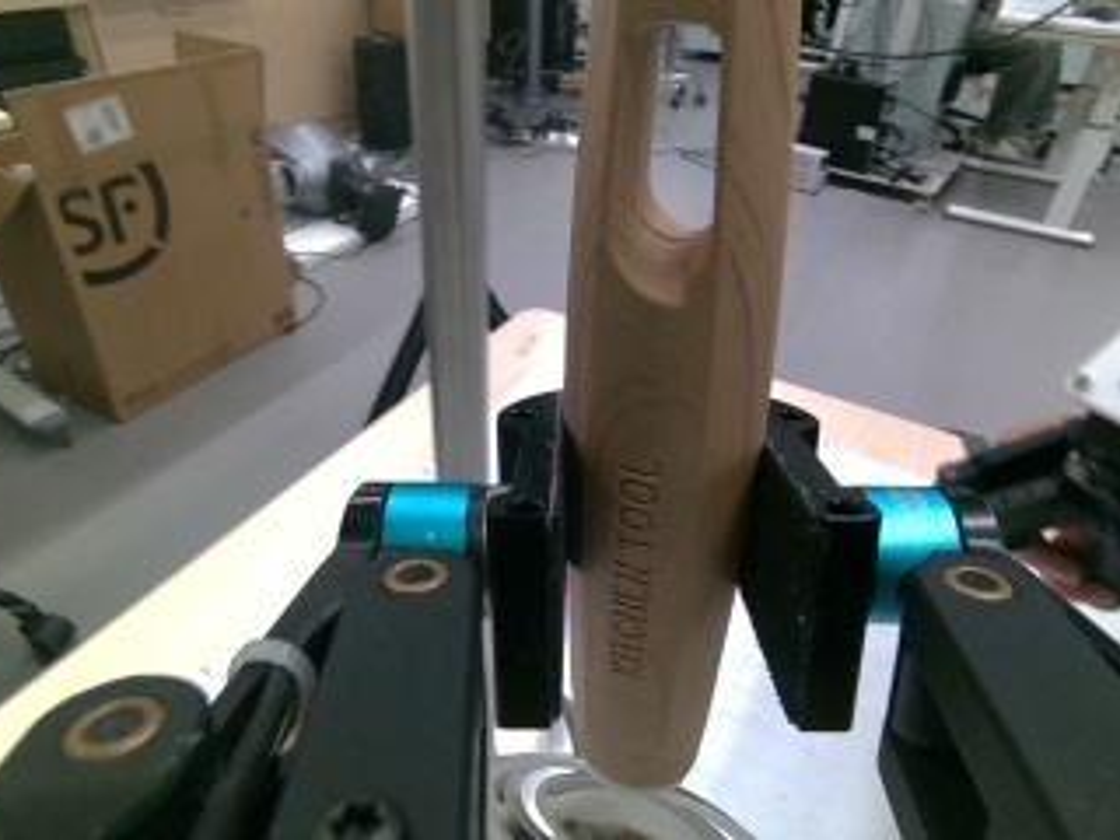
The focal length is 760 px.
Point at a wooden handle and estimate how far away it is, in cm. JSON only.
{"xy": [673, 288], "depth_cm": 8.3}
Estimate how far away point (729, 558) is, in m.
0.097
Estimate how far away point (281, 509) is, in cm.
53.3
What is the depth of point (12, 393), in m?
1.530
